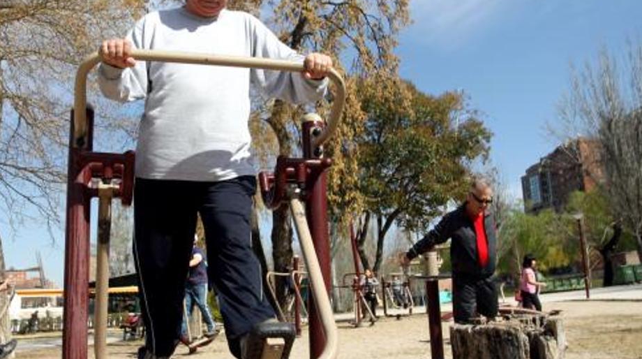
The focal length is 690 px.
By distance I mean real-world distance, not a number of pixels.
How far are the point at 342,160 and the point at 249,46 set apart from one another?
11.4 metres

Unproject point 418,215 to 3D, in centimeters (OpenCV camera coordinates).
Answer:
(373, 138, 2646)

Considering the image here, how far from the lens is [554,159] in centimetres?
7840

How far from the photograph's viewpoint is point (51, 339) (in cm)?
1988

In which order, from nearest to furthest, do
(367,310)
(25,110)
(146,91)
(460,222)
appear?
(146,91), (460,222), (25,110), (367,310)

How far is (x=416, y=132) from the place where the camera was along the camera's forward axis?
26188 mm

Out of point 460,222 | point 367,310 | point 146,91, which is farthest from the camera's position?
point 367,310

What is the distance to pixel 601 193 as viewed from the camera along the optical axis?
119 ft

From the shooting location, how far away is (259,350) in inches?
80.5

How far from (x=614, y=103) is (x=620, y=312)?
22780 mm

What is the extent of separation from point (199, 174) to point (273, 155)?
539 inches

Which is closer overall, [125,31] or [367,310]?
[125,31]

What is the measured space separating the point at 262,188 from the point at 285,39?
1193 centimetres

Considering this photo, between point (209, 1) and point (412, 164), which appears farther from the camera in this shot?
point (412, 164)

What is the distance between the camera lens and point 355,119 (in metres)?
14.3

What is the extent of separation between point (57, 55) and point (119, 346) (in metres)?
6.65

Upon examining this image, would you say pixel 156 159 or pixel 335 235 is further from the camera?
pixel 335 235

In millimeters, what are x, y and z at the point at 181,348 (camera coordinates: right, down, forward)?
(-2351, 2842, 11636)

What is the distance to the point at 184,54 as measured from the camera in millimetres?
2112

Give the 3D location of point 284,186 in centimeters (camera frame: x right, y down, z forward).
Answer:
(-13, 2, 245)

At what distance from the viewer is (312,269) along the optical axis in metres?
2.13

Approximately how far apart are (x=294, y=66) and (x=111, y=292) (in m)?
20.0

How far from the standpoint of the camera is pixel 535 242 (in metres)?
65.9
